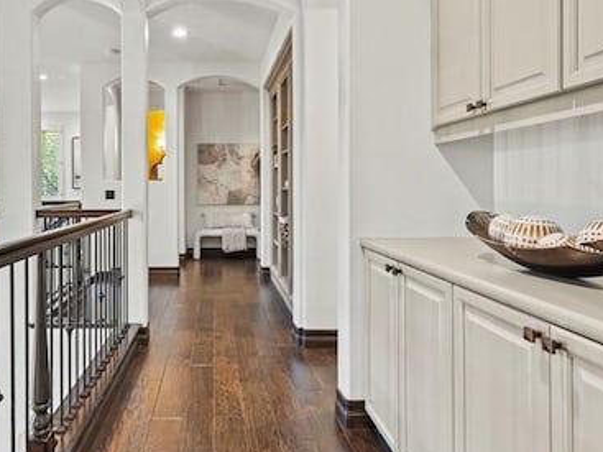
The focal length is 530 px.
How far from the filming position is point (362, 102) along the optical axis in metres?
2.51

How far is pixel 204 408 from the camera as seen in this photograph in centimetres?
271

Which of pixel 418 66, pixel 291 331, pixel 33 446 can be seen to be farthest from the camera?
pixel 291 331

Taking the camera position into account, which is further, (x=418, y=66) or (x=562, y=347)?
(x=418, y=66)

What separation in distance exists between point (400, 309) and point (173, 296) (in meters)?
3.79

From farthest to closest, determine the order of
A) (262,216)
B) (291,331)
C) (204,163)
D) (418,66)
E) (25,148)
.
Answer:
1. (204,163)
2. (262,216)
3. (291,331)
4. (25,148)
5. (418,66)

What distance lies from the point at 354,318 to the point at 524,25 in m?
1.42

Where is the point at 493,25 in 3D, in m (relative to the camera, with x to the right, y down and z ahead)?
(0.67, -0.72, 1.99)

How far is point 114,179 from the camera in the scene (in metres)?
6.83

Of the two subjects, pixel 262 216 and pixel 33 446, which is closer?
pixel 33 446

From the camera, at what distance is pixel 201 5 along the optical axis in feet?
15.4

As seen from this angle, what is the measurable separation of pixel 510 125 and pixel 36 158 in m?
3.16

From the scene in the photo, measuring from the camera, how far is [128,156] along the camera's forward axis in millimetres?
3731

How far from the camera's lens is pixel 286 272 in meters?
5.24

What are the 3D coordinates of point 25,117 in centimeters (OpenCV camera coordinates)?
(-200, -78, 356)

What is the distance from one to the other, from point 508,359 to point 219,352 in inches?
101

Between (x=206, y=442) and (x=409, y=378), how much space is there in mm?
955

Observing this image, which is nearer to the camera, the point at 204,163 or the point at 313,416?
the point at 313,416

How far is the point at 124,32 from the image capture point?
3.68 meters

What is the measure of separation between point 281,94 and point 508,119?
372cm

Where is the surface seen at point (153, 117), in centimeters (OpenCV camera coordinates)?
(-215, -157, 741)

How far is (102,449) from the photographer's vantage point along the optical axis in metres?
2.23

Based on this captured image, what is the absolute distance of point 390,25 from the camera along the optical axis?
8.25ft
